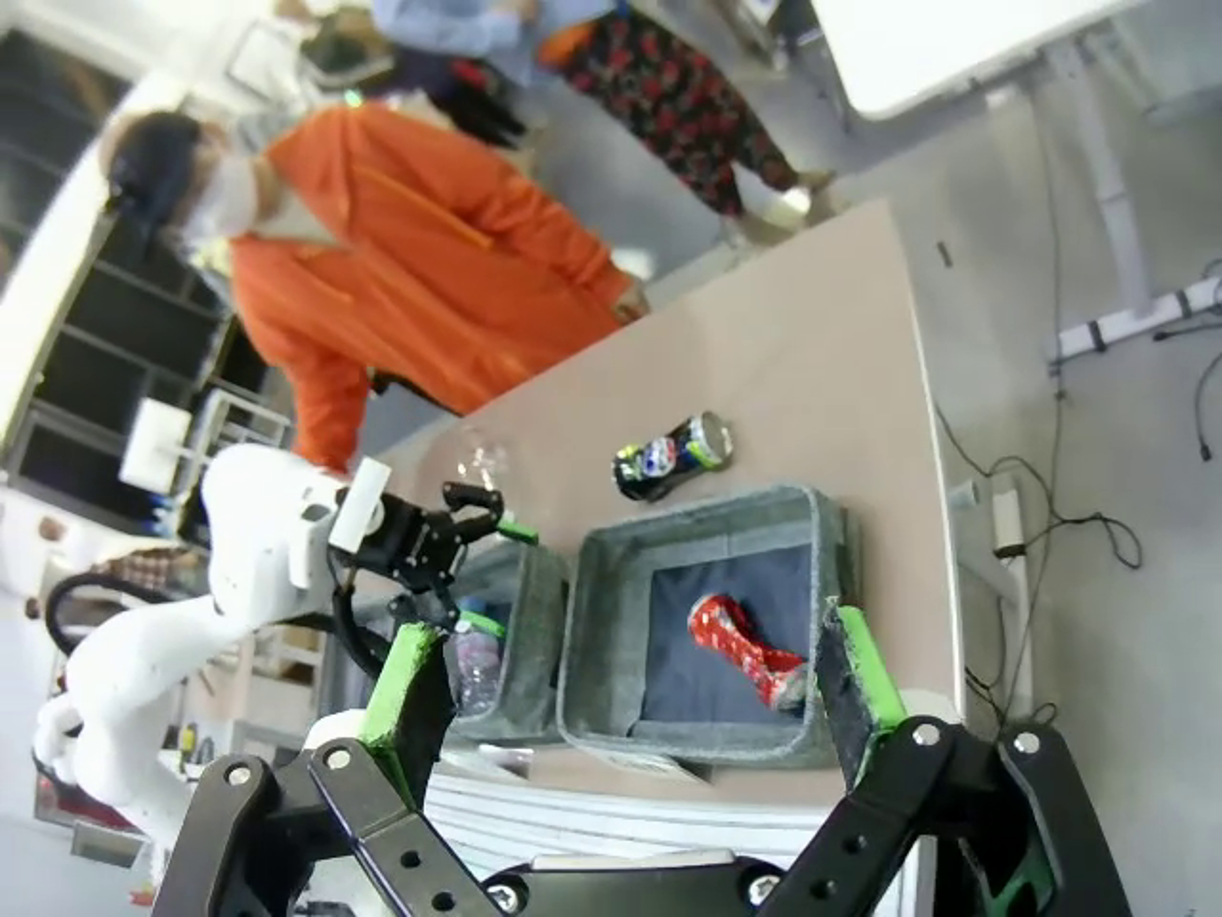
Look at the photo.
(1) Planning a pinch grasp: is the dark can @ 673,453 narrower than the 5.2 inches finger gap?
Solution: yep
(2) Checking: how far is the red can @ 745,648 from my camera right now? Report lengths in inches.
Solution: 23.0 inches
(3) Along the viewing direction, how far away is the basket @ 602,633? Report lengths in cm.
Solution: 72.8 centimetres
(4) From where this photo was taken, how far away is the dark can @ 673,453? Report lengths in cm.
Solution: 73.4 centimetres
